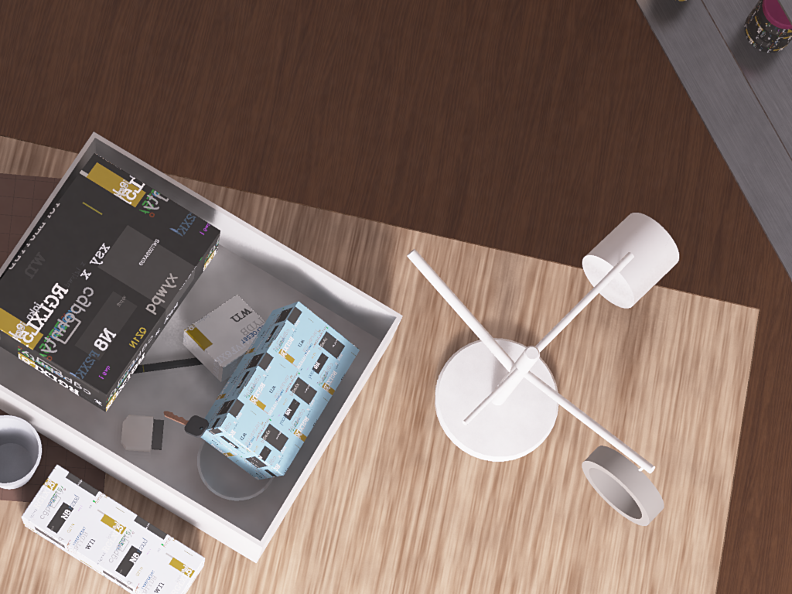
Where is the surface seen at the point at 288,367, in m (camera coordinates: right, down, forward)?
(-0.117, 0.077, 2.215)

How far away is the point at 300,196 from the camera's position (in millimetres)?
3350

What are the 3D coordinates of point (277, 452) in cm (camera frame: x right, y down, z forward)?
(-12.9, 16.9, 219.3)

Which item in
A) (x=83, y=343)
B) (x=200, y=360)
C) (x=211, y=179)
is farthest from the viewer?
(x=211, y=179)

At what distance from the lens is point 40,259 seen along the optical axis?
2172 millimetres

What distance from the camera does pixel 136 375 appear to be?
90.63 inches

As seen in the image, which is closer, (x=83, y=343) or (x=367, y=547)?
(x=83, y=343)

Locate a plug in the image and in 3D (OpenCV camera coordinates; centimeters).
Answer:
(142, 433), at (-28.5, 15.3, 227.5)

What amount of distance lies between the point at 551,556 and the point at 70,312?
0.613 m

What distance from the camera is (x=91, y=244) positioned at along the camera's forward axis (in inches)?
86.09

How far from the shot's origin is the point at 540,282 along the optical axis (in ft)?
7.852

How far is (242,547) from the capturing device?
87.50 inches

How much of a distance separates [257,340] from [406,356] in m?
0.190

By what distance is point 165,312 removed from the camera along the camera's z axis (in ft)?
7.145

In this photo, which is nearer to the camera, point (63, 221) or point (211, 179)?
point (63, 221)

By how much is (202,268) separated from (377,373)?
0.813ft

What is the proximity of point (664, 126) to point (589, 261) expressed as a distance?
1243 mm

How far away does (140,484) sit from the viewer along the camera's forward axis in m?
2.215
